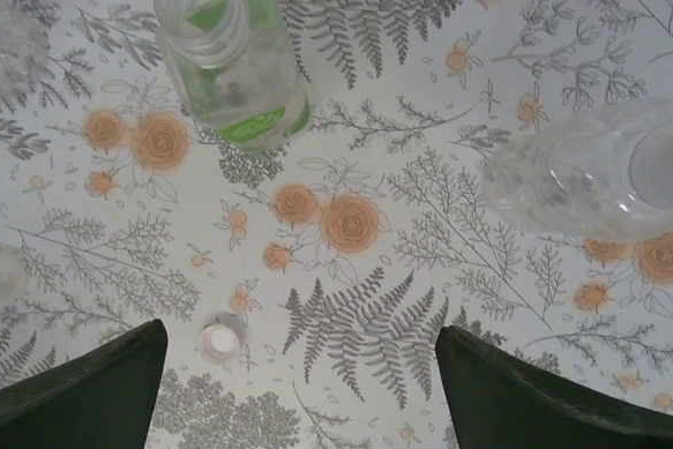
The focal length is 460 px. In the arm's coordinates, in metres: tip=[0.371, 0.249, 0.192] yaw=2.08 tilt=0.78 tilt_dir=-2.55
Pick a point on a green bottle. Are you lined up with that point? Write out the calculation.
Green bottle: pixel (233, 69)
Going straight down, the gripper lands at: (325, 279)
Error right in the picture ≈ -0.034 m
Error up in the picture ≈ 0.101 m
Picture right, in the arm's axes = (cos(yaw), sin(yaw)) = (cos(2.08), sin(2.08)) = (-0.487, 0.873)
Picture up, in the arm's axes = (-sin(yaw), cos(yaw)) = (-0.873, -0.487)
Move = error right * picture right + error up * picture up = -0.034 * (-0.487, 0.873) + 0.101 * (-0.873, -0.487) = (-0.072, -0.079) m
New position = tip + move = (0.371, 0.249) + (-0.072, -0.079) = (0.299, 0.170) m
Length of the move = sqrt((-0.072)^2 + (-0.079)^2) = 0.107 m
Lined up (within 0.02 m)? 0.107 >= 0.02, so no
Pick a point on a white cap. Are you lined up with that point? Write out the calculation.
White cap: pixel (219, 341)
Going straight down, the gripper lands at: (325, 279)
Error right in the picture ≈ -0.078 m
Error up in the picture ≈ -0.047 m
Picture right, in the arm's axes = (cos(yaw), sin(yaw)) = (cos(2.08), sin(2.08)) = (-0.487, 0.873)
Picture up, in the arm's axes = (-sin(yaw), cos(yaw)) = (-0.873, -0.487)
Move = error right * picture right + error up * picture up = -0.078 * (-0.487, 0.873) + (-0.047) * (-0.873, -0.487) = (0.079, -0.045) m
New position = tip + move = (0.371, 0.249) + (0.079, -0.045) = (0.450, 0.204) m
Length of the move = sqrt(0.079^2 + (-0.045)^2) = 0.091 m
Lined up (within 0.02 m)? 0.091 >= 0.02, so no
